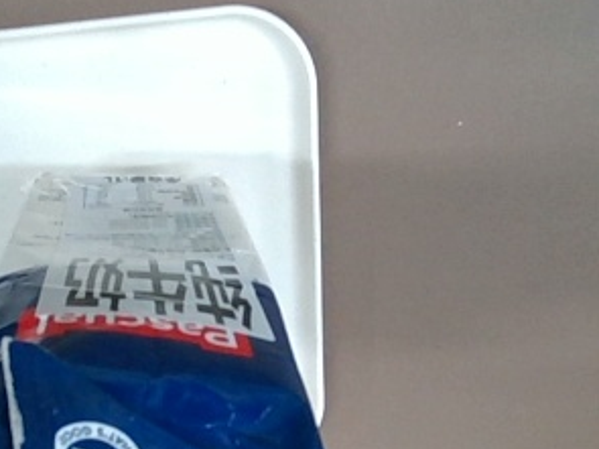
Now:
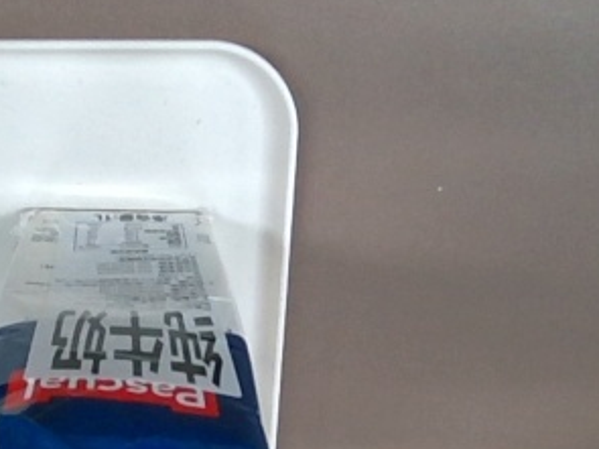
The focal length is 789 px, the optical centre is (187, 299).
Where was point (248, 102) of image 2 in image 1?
[268, 59]
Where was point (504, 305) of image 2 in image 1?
[534, 230]
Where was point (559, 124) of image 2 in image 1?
[573, 50]
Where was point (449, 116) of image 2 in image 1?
[463, 53]
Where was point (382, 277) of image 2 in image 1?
[412, 212]
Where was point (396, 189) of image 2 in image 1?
[418, 128]
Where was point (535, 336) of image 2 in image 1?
[567, 257]
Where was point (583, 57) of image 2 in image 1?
out of view
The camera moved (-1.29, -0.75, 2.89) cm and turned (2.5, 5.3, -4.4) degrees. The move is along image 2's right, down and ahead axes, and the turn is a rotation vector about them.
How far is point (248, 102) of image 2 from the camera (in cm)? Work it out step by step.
Match in image 1: (268, 59)
Lens distortion: small
Corrected for the turn = (268, 59) rotated by (-2.5, -5.3, 4.4) degrees = (211, 101)
Shift in x = 211 - 248 = -37 px
Pixels from centre = 211 - 187 = 24 px
Depth = (focal length · move right - pixels from centre · move ahead) / shift = (789 · (-1.29) - 24 · 2.89) / (-37) = (-1017.81 - 69.36) / (-37) = -1087.17 / (-37) = 29.4 cm
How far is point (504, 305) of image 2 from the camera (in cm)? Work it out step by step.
Match in image 1: (534, 230)
Lens distortion: small
Corrected for the turn = (534, 230) rotated by (-2.5, -5.3, 4.4) degrees = (452, 289)
Shift in x = 452 - 504 = -52 px
Pixels from centre = 452 - 187 = 265 px
Depth = (focal length · move right - pixels from centre · move ahead) / shift = (789 · (-1.29) - 265 · 2.89) / (-52) = (-1017.81 - 765.85) / (-52) = -1783.66 / (-52) = 34.3 cm
